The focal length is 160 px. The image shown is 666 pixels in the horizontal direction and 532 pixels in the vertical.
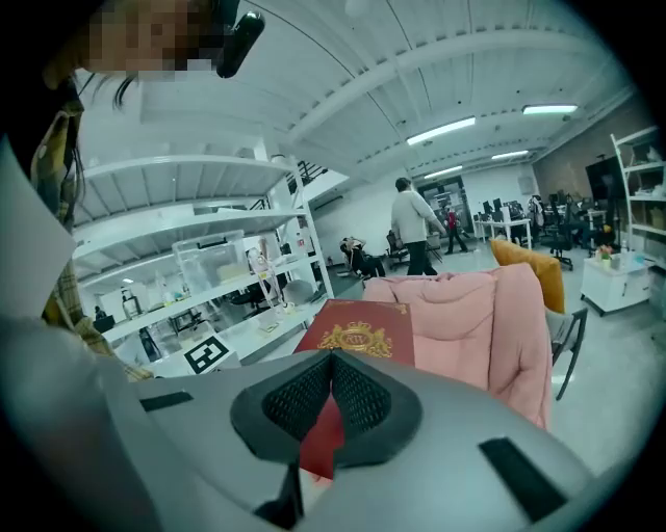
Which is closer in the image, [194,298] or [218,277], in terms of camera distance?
[194,298]

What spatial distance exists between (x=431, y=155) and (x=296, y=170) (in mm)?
4162

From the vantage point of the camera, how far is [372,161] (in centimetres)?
321.2

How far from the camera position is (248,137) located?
1.439 meters

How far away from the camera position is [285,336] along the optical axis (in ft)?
5.548

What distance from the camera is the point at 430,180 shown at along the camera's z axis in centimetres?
425.9

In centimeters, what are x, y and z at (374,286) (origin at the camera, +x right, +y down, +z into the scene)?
(17.7, 6.9, 67.0)

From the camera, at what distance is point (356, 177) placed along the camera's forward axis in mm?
3662

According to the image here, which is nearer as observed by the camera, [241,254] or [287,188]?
[241,254]

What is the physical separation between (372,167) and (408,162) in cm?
125.5

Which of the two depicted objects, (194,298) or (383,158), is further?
(383,158)

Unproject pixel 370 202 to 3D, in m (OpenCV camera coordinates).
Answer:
(1.139, -2.089, 4.482)

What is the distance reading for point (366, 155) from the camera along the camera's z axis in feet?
10.160

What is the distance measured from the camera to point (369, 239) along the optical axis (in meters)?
4.750

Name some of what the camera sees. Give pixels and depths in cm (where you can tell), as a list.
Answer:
- cover (359, 333): 23.6 cm
- orange cushion (549, 275)

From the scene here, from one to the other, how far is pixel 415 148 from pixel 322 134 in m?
2.228

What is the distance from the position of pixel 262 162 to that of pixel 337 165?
2461mm

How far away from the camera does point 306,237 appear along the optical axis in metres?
1.438
